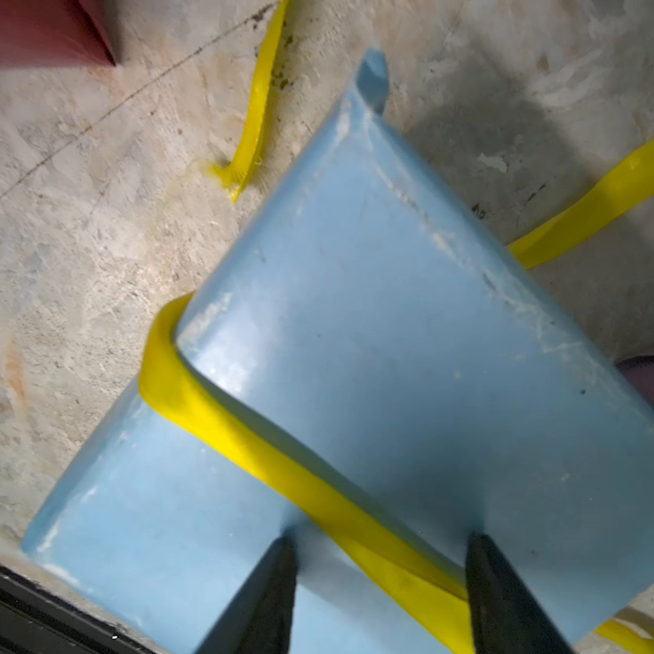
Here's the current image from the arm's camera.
wrist view, fingers at the light blue box at <407, 355>, up or down? Use a full sentence.

In my own camera frame, to point at the light blue box at <407, 355> I have to go up.

What is the remaining forward travel for the fingers to reach the light blue box at <407, 355>? Use a full sentence.

Projected onto the approach axis, the distance from the fingertips to the light blue box at <407, 355> comes to 0.3 inches.

